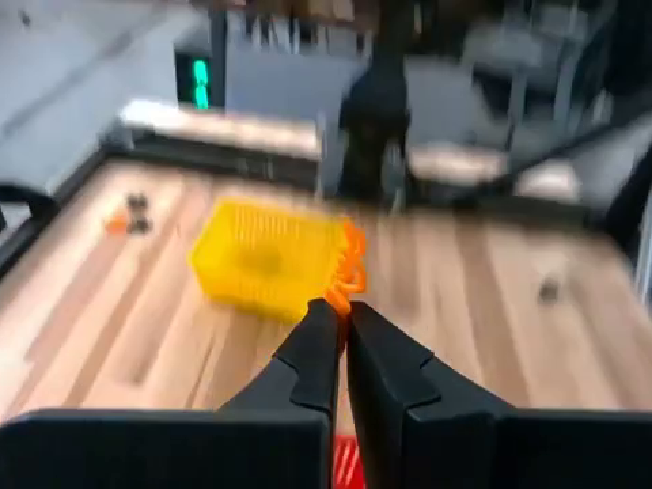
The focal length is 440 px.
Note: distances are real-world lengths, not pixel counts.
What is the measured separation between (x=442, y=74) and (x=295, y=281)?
1.265 m

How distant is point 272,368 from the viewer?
2.74 inches

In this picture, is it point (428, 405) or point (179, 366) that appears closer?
point (428, 405)

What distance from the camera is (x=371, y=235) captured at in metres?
0.577

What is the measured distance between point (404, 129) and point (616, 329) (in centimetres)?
34.0

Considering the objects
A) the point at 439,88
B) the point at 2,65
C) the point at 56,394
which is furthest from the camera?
the point at 2,65

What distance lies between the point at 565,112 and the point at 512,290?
5.291 ft

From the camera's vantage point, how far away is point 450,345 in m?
0.463

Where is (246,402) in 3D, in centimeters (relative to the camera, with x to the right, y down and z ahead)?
(-1.1, 2.2, 5.9)

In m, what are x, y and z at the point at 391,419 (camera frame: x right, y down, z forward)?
(0.010, 0.026, 0.067)

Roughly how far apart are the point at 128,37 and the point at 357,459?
12.850 ft

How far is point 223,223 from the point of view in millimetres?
487

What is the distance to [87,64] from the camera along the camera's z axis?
2927 millimetres

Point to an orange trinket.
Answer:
(344,277)

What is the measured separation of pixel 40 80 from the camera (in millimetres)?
2630

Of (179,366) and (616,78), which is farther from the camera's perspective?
(616,78)

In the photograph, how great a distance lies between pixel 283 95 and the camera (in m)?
1.513

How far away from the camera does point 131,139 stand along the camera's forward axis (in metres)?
0.637
